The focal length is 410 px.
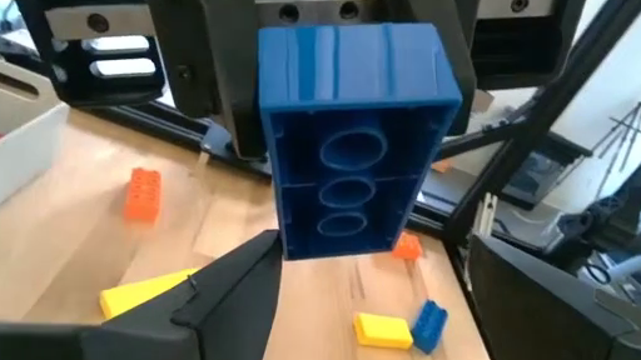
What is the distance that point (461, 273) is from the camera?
62.6 centimetres

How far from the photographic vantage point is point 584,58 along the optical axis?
1.693 ft

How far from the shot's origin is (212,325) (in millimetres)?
62

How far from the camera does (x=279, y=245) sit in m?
0.10

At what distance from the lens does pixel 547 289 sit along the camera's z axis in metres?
0.07

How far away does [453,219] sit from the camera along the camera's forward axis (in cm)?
67.3

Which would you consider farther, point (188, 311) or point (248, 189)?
point (248, 189)

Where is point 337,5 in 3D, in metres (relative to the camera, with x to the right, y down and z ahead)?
(0.006, -0.060, 0.139)

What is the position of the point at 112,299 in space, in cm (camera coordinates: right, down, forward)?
(-17.0, 9.8, 33.6)

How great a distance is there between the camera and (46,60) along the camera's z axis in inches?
5.39

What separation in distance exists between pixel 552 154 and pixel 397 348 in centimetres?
342.8

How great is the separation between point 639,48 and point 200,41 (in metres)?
3.65

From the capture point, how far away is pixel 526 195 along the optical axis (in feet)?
11.27

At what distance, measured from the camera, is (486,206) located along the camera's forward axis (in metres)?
0.64

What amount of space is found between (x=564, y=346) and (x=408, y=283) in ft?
1.66

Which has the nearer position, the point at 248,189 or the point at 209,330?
the point at 209,330

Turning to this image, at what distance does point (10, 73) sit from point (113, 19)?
394 millimetres

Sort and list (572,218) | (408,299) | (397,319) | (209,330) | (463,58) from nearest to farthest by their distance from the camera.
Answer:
(209,330)
(463,58)
(397,319)
(408,299)
(572,218)

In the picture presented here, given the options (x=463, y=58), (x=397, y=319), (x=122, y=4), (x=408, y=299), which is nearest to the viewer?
(x=463, y=58)

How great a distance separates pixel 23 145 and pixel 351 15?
1.186 feet

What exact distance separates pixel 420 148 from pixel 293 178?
27 mm

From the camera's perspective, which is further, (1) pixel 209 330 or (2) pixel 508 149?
(2) pixel 508 149

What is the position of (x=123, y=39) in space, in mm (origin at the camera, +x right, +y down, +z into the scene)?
(-71, -51, 147)
